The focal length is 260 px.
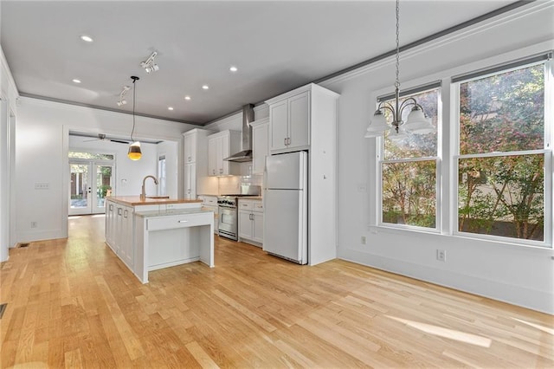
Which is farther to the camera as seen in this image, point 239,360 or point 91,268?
point 91,268

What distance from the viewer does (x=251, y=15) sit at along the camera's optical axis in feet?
8.85

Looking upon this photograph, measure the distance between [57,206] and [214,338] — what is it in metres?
5.30

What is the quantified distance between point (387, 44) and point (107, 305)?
4205mm

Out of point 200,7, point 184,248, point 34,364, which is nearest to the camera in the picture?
point 34,364

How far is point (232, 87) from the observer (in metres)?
4.73

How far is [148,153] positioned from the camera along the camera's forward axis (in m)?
10.9

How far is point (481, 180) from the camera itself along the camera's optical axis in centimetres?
286

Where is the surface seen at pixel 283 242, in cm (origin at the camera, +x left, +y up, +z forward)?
(-10, -88, 404)

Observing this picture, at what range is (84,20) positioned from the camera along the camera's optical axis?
279cm

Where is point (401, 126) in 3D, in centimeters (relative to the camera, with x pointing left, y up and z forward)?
(-95, 45, 201)

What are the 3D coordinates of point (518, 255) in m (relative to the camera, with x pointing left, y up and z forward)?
(-2.35, -0.69, 2.56)

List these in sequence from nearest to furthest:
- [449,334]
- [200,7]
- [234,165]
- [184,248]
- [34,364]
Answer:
1. [34,364]
2. [449,334]
3. [200,7]
4. [184,248]
5. [234,165]

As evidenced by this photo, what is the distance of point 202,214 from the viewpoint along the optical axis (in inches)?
141

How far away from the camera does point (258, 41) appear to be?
3.19 m

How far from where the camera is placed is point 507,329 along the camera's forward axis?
6.99 ft

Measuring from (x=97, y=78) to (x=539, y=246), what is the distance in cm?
615

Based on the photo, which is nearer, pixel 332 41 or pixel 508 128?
pixel 508 128

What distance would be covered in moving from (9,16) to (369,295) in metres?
4.74

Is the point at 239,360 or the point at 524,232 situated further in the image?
the point at 524,232

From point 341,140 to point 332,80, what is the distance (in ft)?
3.24

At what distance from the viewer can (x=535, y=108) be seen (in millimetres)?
2533

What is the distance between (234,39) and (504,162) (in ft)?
10.7
